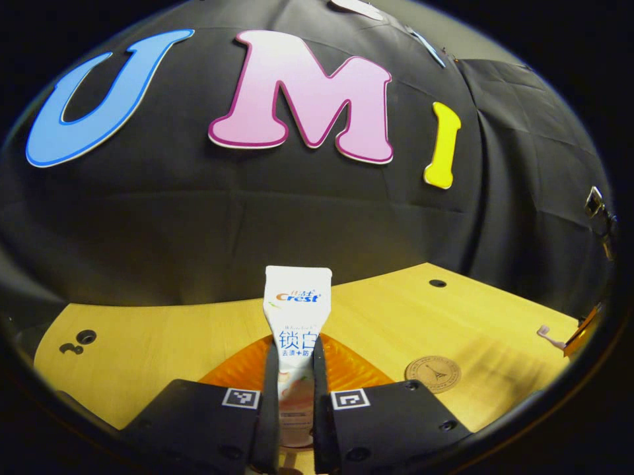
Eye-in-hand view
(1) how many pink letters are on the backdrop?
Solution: Just one
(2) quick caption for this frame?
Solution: A gripper holds a white Crest toothpaste tube over a light wood table, with colorful letters on a black cloth behind it.
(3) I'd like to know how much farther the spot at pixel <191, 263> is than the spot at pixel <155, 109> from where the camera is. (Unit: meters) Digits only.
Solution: 0.122
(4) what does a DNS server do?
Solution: It translates domain names into IP addresses so computers can find each other.
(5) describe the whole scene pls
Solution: It's a fisheye view of a light wood table with a black cloth backdrop carrying big blue, pink and yellow letters. A black gripper with square markers on it is in the foreground holding a tube, with something orange behind its fingers. A round brown disc with a tower design lies on the table, and a small light-colored item is near the right edge.
